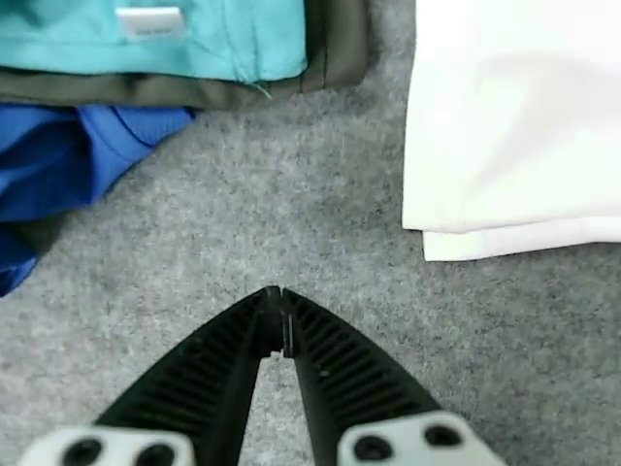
The distance from the camera to the spot at pixel <44, 127> is 11.7 centimeters.
Comparing the spot at pixel <456, 124> and the spot at pixel <79, 443>, the smaller distance from the camera belongs to the spot at pixel <79, 443>.
The range from the camera to the spot at pixel <250, 95> is 12.4 centimeters.
